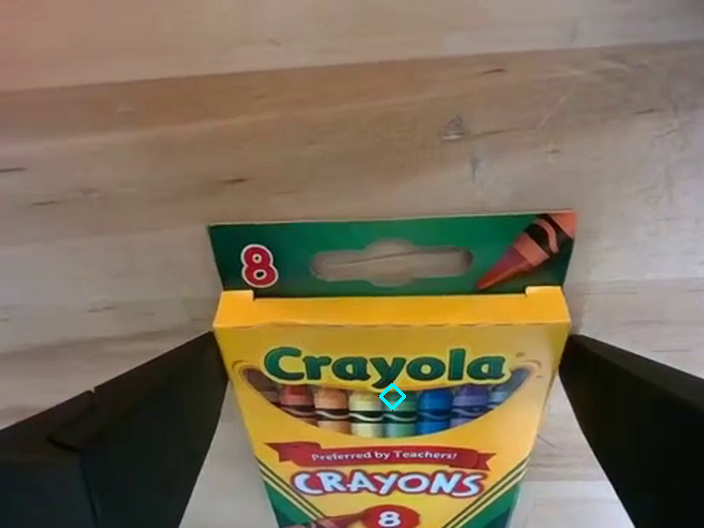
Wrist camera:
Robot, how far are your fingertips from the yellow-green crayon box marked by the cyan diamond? The yellow-green crayon box marked by the cyan diamond lies roughly 0.011 metres from the fingertips.
